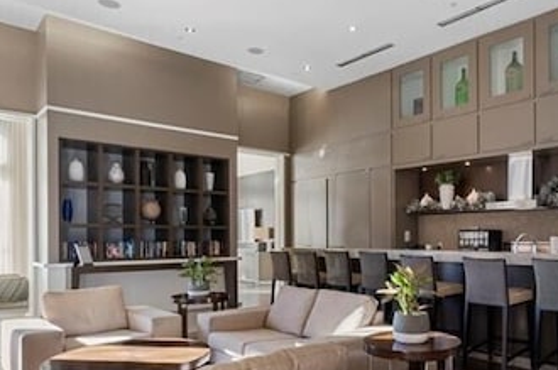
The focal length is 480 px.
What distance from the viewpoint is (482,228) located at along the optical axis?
258 inches

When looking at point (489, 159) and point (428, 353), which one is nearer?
point (428, 353)

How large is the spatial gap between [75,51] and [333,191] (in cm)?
434

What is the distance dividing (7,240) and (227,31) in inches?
319

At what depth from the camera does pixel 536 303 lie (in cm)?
350

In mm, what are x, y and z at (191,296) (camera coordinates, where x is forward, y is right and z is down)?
(5367, -902, 1227)

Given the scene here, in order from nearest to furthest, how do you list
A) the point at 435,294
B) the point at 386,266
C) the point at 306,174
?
the point at 435,294 → the point at 386,266 → the point at 306,174

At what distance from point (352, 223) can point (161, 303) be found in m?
3.31

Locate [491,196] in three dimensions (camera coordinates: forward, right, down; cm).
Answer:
(619, 289, 15)

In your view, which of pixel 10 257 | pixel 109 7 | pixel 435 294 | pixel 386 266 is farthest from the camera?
pixel 10 257

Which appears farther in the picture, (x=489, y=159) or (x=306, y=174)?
(x=306, y=174)

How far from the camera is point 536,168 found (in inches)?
230

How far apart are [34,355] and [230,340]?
1.40 meters

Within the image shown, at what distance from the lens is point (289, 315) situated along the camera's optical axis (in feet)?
13.6

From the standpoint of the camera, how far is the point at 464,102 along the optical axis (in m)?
6.59

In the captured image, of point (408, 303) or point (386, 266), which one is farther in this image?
point (386, 266)

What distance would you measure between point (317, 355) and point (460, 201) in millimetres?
5359

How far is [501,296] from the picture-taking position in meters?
3.72

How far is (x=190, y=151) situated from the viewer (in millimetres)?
7923

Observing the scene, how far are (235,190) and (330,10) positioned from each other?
3540 mm

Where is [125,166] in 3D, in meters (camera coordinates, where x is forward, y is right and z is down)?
(7.72, -2.16, -0.22)

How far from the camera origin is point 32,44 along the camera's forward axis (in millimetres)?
7564

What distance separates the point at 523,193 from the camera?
18.9 ft
